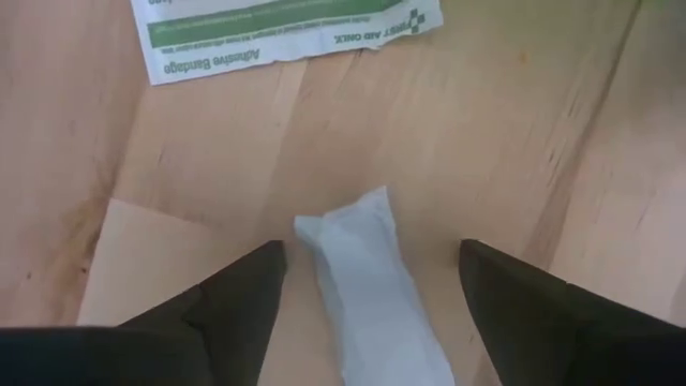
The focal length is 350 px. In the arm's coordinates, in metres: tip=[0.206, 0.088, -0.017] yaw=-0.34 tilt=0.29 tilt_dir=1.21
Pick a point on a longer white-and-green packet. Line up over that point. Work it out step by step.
Longer white-and-green packet: at (280, 33)
Going straight down, the gripper lands at: (375, 254)
Gap right in the image ≈ -0.029 m
Gap up in the image ≈ 0.067 m
Image right, in the arm's axes = (cos(yaw), sin(yaw)) = (cos(-0.34), sin(-0.34)) = (0.943, -0.333)
Image up, in the arm's axes = (-sin(yaw), cos(yaw)) = (0.333, 0.943)
Move = gap right · image right + gap up · image up = -0.029 · (0.943, -0.333) + 0.067 · (0.333, 0.943) = (-0.005, 0.073) m
Target = tip + move = (0.206, 0.088) + (-0.005, 0.073) = (0.201, 0.161) m
Length of the move = √((-0.005)² + 0.073²) = 0.073 m
Lined up before the move (within 0.02 m)? 0.073 ≥ 0.02, so no
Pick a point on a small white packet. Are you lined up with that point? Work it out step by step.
Small white packet: at (370, 283)
Going straight down, the gripper lands at: (375, 254)
Gap right in the image ≈ -0.002 m
Gap up in the image ≈ -0.009 m
Image right, in the arm's axes = (cos(yaw), sin(yaw)) = (cos(-0.34), sin(-0.34)) = (0.943, -0.333)
Image up, in the arm's axes = (-sin(yaw), cos(yaw)) = (0.333, 0.943)
Move = gap right · image right + gap up · image up = -0.002 · (0.943, -0.333) + (-0.009) · (0.333, 0.943) = (-0.005, -0.008) m
Target = tip + move = (0.206, 0.088) + (-0.005, -0.008) = (0.201, 0.080) m
Length of the move = √((-0.005)² + (-0.008)²) = 0.009 m
Lined up (within 0.02 m)? 0.009 < 0.02, so yes
